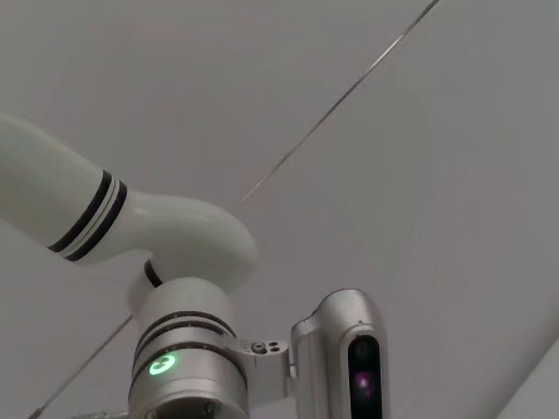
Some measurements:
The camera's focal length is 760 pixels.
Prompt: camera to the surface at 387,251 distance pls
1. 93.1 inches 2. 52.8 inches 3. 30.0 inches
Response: 3. 30.0 inches

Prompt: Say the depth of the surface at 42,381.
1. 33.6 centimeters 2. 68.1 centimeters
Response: 2. 68.1 centimeters

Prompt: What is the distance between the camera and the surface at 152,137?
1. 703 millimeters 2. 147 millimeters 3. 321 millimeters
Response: 1. 703 millimeters

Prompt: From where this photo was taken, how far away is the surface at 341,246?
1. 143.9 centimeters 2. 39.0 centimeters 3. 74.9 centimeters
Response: 3. 74.9 centimeters

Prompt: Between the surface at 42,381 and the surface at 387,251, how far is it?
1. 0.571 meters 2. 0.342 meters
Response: 2. 0.342 meters

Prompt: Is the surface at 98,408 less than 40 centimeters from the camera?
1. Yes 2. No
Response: 2. No

